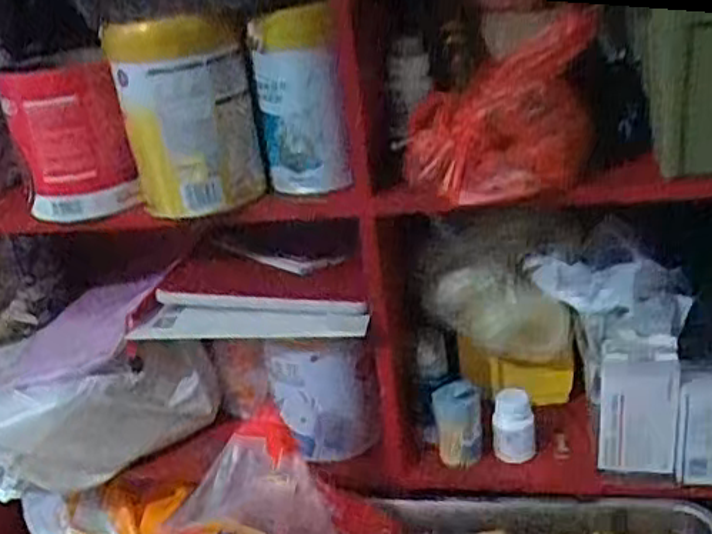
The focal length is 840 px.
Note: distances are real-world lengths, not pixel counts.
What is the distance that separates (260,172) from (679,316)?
1.497ft

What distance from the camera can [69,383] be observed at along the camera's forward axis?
0.87m

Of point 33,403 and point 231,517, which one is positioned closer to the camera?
point 231,517

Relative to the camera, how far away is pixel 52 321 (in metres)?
1.01

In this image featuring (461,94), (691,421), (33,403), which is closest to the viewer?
(461,94)

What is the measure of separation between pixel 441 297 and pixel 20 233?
477 mm

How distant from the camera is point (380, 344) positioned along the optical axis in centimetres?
82.4

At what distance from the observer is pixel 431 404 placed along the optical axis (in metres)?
0.88

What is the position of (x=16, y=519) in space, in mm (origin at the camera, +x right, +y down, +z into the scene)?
(-450, 334, 1090)

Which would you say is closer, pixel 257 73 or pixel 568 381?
pixel 257 73

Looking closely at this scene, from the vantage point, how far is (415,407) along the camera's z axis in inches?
34.76

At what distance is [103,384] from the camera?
2.772 feet

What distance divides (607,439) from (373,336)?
9.97 inches

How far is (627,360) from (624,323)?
0.236 feet

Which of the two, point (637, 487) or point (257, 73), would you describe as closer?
point (257, 73)

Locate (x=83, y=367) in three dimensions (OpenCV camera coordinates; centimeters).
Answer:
(-28.3, 10.5, 85.8)

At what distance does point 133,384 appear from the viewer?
34.30 inches

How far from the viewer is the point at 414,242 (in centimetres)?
84.2

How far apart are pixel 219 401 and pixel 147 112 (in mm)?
370

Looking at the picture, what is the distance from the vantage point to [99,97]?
2.450ft

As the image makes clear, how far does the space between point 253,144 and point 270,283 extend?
0.21m

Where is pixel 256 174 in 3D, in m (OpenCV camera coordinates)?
(-0.094, -0.087, 0.784)

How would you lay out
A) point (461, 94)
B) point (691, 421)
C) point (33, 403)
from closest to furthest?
point (461, 94) → point (691, 421) → point (33, 403)
